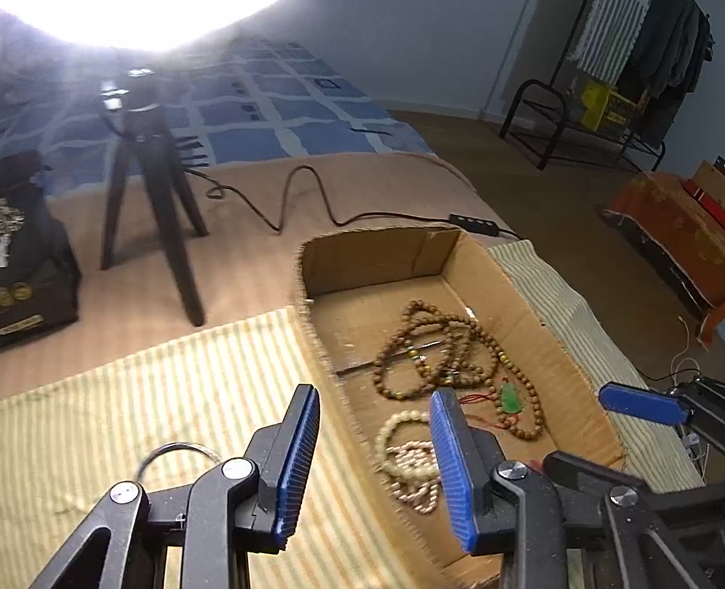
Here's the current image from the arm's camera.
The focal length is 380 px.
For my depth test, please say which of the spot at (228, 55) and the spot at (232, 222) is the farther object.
spot at (228, 55)
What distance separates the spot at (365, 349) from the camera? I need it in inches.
11.7
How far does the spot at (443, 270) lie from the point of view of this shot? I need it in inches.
14.7
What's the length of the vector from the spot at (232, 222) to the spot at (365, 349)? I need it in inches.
8.1
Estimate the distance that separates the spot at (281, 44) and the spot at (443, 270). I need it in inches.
47.1
